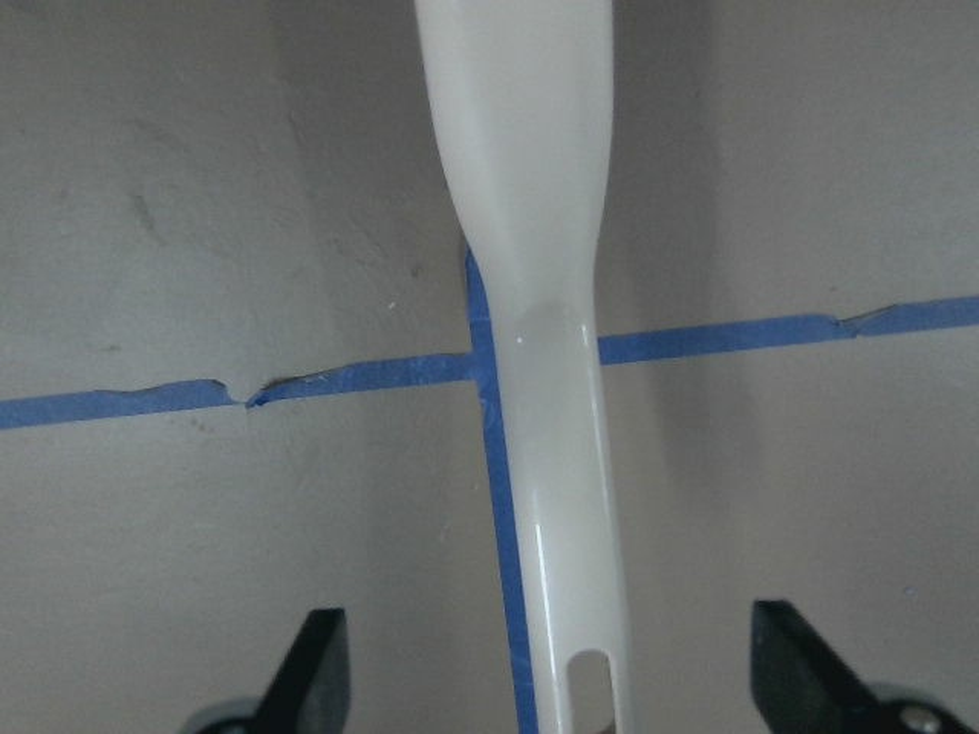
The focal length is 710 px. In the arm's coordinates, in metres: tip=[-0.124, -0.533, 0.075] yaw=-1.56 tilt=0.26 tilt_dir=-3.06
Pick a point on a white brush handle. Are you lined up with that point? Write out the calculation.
White brush handle: at (517, 69)
Going straight down, the gripper lands at: (545, 620)
Offset right in the image ≈ -0.004 m
Offset up in the image ≈ 0.117 m
Image right, in the arm's axes = (cos(yaw), sin(yaw)) = (cos(-1.56), sin(-1.56)) = (0.011, -1.000)
Image up, in the arm's axes = (-sin(yaw), cos(yaw)) = (1.000, 0.011)
Move = offset right × image right + offset up × image up = -0.004 × (0.011, -1.000) + 0.117 × (1.000, 0.011) = (0.117, 0.005) m
New position = tip + move = (-0.124, -0.533) + (0.117, 0.005) = (-0.007, -0.528) m
Length of the move = √(0.117² + 0.005²) = 0.117 m
Lined up (within 0.02 m)? 0.117 ≥ 0.02, so no
